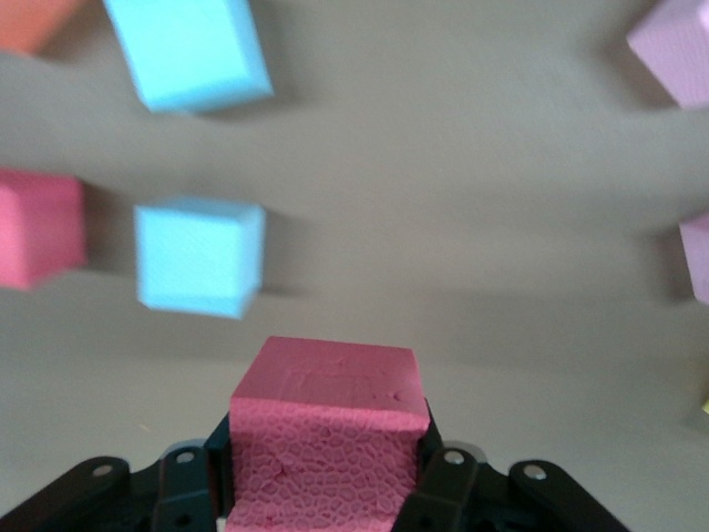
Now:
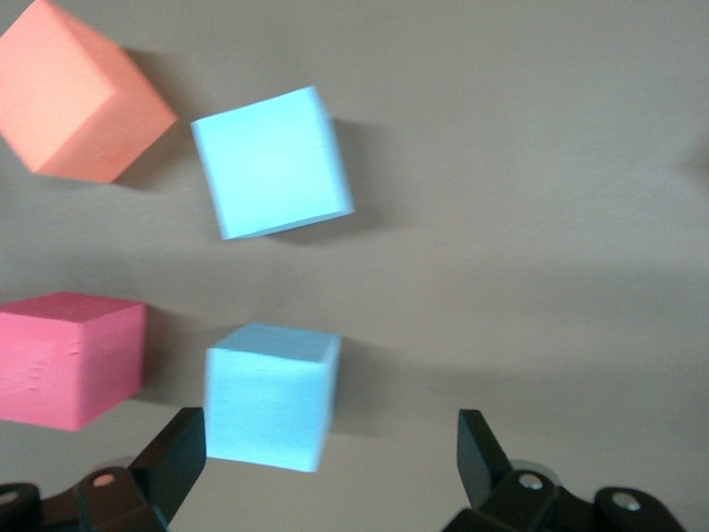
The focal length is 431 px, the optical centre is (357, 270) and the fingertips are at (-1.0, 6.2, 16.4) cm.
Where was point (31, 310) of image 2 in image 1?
out of view
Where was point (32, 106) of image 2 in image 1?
out of view
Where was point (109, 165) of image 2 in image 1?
[19, 32]
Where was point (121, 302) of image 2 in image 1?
[55, 176]
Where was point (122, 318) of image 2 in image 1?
[57, 190]
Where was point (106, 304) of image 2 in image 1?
[41, 177]
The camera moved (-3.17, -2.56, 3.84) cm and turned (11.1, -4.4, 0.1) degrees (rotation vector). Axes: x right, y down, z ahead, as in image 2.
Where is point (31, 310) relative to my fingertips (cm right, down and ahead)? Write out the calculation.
In image 1: out of view, so can't triangulate
Depth by eye ≈ 23.9 cm
Right of the camera ≈ -18.3 cm
Down from the camera ≈ 2.3 cm
From the fingertips = (right, down, depth) − fingertips = (-18.3, 2.3, 23.9) − (-1.0, 6.2, 16.4) = (-17.3, -3.9, 7.5) cm
Between the fingers? no
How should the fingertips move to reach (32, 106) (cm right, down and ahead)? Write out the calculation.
In image 1: out of view, so can't triangulate
Depth by eye ≈ 21.6 cm
Right of the camera ≈ -16.5 cm
Down from the camera ≈ -8.3 cm
From the fingertips = (right, down, depth) − fingertips = (-16.5, -8.3, 21.6) − (-1.0, 6.2, 16.4) = (-15.5, -14.5, 5.2) cm
Between the fingers? no
